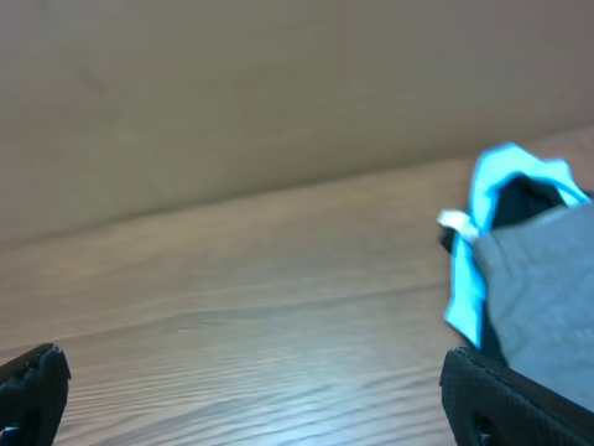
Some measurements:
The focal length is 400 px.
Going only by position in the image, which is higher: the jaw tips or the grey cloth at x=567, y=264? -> The grey cloth at x=567, y=264.
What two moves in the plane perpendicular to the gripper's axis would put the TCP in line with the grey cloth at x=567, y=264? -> 0.285 metres to the right; 0.116 metres down.
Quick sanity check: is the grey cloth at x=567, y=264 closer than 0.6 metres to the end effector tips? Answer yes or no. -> Yes.
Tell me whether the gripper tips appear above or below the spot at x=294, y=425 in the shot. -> Above.
